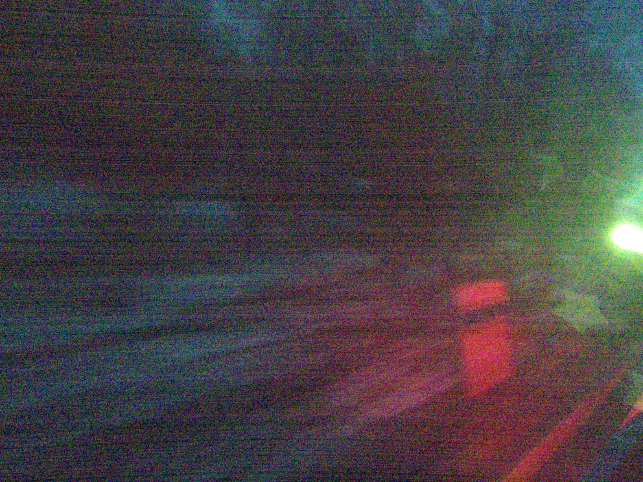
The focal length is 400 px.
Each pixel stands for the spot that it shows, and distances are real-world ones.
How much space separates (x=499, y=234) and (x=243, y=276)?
6155mm

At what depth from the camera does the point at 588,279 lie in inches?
362

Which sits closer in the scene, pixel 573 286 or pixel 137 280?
pixel 137 280

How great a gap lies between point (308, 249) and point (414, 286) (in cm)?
145

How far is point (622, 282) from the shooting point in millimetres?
10452

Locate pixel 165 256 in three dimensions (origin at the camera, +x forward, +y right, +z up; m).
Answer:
(3.75, -1.47, -0.14)

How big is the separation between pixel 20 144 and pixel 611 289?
11.1m

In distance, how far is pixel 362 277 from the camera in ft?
16.0

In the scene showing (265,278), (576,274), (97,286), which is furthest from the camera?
(576,274)

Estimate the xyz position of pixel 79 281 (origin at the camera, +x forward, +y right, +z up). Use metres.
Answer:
(2.94, -1.82, -0.29)

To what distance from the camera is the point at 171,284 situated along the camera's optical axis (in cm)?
335

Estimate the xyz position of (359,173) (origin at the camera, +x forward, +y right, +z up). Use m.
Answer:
(8.45, 0.79, 1.35)

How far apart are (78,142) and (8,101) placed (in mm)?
962

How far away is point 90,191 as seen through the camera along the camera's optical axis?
15.3 feet

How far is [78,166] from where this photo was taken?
388 centimetres

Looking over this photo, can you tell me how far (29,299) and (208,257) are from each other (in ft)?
5.47

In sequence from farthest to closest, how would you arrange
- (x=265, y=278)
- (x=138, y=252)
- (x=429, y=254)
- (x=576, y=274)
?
(x=576, y=274) → (x=429, y=254) → (x=138, y=252) → (x=265, y=278)

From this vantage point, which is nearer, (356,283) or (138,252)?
(138,252)

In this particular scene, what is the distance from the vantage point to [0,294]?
106 inches

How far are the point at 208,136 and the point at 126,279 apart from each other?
1931 mm

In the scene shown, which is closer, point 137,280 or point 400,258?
point 137,280

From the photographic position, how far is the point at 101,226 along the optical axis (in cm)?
417

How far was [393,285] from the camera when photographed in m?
4.99
